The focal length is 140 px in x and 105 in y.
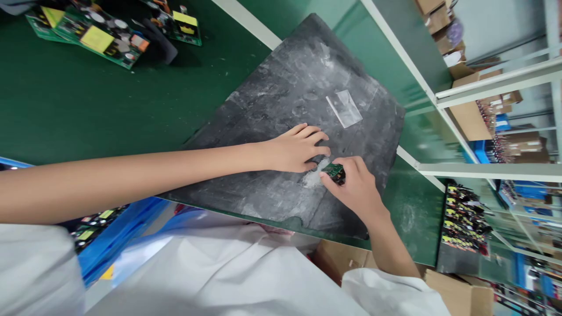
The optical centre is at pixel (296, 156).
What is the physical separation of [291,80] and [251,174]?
0.237 m

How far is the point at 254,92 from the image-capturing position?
0.230 m

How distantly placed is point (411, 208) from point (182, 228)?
2.064 ft

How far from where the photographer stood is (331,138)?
1.006 feet

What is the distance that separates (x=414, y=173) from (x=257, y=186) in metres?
0.528

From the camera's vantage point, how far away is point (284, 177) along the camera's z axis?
0.247 metres

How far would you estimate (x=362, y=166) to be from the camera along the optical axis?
23.0 centimetres

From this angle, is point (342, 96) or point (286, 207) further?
point (342, 96)

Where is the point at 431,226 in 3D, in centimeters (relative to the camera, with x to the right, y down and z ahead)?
(50.1, 34.6, 53.1)

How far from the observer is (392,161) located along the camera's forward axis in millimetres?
412

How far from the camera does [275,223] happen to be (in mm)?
236

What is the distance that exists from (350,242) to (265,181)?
279mm

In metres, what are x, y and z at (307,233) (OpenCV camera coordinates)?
(0.018, 0.190, 0.268)

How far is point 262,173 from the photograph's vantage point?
228mm

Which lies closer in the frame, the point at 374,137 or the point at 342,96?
the point at 342,96

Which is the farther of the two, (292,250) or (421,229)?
(421,229)

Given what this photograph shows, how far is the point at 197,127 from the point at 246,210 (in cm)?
17.1

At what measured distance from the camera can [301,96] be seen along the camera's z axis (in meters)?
0.277

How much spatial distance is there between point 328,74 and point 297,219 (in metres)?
0.402

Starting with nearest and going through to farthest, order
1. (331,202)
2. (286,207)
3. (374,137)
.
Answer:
(286,207) → (331,202) → (374,137)

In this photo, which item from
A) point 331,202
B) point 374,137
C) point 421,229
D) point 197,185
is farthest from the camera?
point 421,229

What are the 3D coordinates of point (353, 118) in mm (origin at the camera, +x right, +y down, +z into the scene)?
(132, -119, 335)

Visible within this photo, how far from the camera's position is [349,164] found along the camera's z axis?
0.726ft
